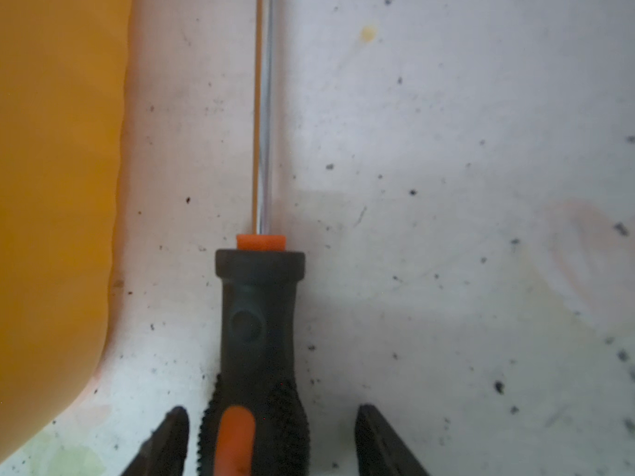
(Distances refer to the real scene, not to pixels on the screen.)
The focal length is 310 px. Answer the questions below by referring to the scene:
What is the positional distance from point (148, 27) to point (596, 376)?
0.165 m

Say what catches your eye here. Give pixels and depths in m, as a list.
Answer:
- screwdriver (258, 337): 0.077 m

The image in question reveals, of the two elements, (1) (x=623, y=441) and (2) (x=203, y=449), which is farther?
(1) (x=623, y=441)

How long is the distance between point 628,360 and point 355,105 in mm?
98

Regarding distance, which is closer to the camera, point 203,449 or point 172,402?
point 203,449

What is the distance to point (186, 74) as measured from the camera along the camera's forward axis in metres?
0.097

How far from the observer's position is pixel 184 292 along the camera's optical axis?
101 mm

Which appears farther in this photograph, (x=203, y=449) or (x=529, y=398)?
(x=529, y=398)

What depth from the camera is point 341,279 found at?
98 mm

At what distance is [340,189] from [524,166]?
0.050 meters

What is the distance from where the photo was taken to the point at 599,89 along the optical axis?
93 millimetres

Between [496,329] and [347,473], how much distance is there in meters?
0.061

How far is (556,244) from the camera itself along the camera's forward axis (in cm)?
9.6

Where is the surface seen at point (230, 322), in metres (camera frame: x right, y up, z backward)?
(-0.023, -0.021, -0.078)

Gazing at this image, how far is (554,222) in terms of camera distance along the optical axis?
0.313 feet

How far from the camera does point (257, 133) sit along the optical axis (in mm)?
95

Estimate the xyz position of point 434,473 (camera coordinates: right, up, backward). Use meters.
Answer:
(0.034, -0.067, -0.099)

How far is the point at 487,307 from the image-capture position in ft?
0.319
